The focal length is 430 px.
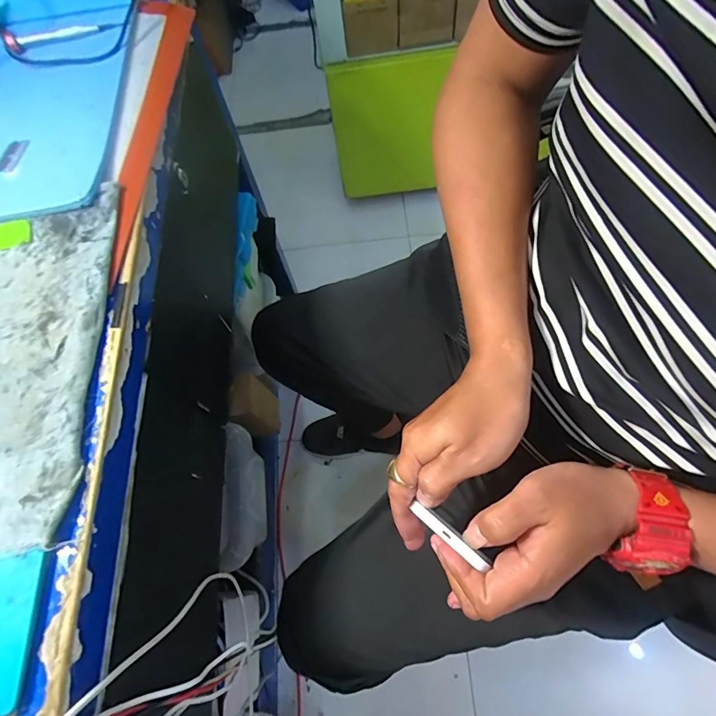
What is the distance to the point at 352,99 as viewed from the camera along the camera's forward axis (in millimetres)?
1097

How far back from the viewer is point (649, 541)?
0.268m

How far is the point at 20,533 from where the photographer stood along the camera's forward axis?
259 millimetres

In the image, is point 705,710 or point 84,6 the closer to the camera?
point 84,6

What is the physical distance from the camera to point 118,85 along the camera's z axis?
1.436 ft

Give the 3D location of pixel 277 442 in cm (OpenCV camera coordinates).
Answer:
(-20.1, 21.1, 106.9)

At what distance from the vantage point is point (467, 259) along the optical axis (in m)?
0.326

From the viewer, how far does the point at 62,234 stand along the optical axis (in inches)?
13.79

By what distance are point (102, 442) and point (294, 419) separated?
792 millimetres

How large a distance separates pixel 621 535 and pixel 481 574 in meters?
0.097

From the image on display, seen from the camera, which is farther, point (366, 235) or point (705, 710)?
point (366, 235)

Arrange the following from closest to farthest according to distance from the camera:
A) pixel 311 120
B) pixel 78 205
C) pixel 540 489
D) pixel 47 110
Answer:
pixel 540 489 → pixel 78 205 → pixel 47 110 → pixel 311 120

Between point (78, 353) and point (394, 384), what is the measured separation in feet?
1.187

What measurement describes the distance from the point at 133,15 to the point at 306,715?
44.57 inches

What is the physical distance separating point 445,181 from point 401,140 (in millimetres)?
1104

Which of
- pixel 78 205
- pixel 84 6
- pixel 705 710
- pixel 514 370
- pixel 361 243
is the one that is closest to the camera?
pixel 514 370

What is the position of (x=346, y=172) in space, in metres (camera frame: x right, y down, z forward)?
(-0.033, -0.539, 1.251)

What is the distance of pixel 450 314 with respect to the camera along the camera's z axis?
0.473 meters

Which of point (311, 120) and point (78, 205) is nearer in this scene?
point (78, 205)

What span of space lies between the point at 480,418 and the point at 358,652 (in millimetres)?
299

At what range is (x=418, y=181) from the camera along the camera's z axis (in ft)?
4.771

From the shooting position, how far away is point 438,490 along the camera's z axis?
0.932ft

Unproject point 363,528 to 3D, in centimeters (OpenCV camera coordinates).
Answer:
(0.6, 18.6, 46.7)
